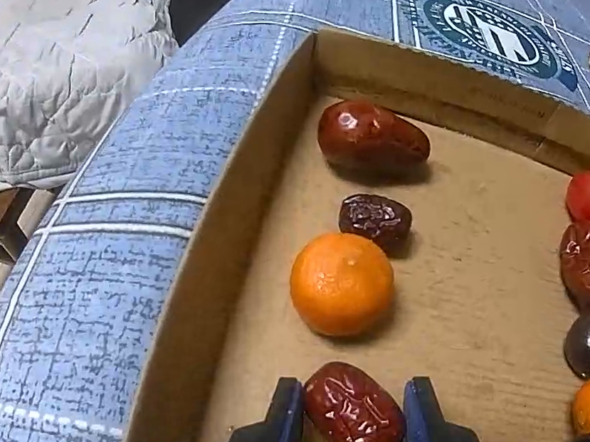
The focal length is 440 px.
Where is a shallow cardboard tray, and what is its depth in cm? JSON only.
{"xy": [188, 285], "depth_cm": 10.9}
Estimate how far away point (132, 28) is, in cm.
47.3
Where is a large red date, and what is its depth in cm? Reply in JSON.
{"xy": [371, 137], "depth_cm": 15.9}
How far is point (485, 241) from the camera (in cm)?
17.6
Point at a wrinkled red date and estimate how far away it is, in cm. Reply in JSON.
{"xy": [355, 413], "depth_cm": 10.9}
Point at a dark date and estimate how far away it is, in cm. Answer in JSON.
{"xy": [376, 221], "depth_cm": 15.0}
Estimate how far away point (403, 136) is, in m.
0.165
